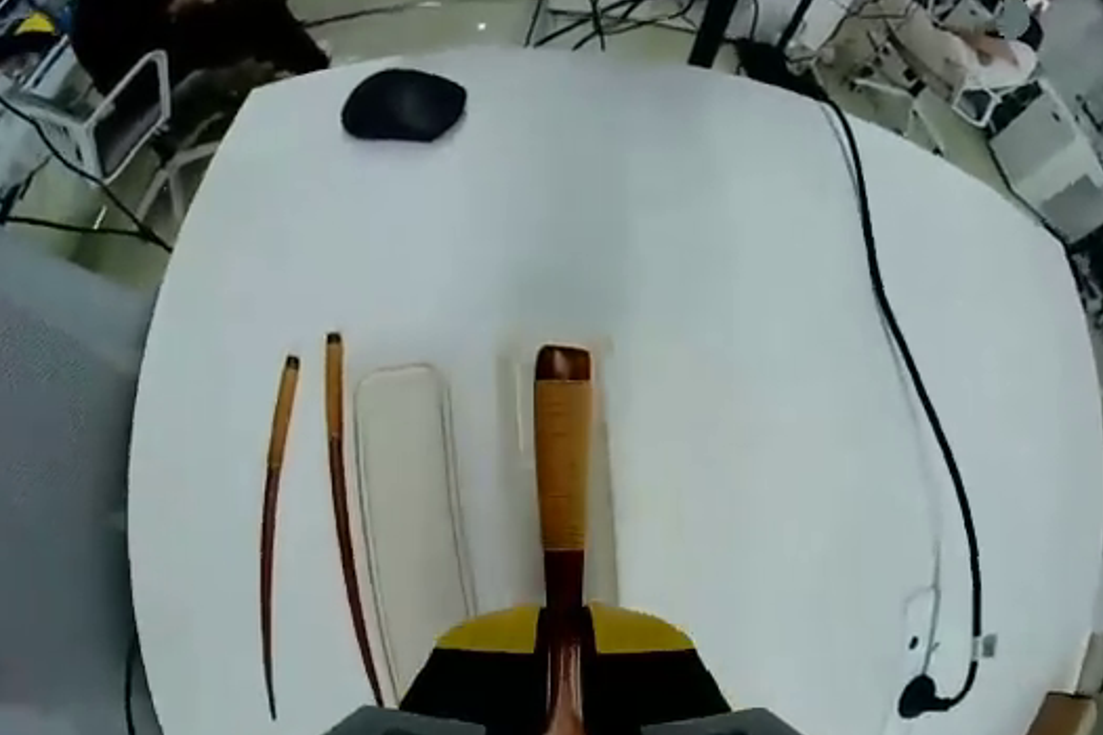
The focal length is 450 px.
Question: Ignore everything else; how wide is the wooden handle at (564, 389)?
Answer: approximately 1.5 cm

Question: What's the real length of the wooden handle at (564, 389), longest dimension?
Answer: approximately 5.7 cm

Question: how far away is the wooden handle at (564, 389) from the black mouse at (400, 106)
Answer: approximately 26.9 cm

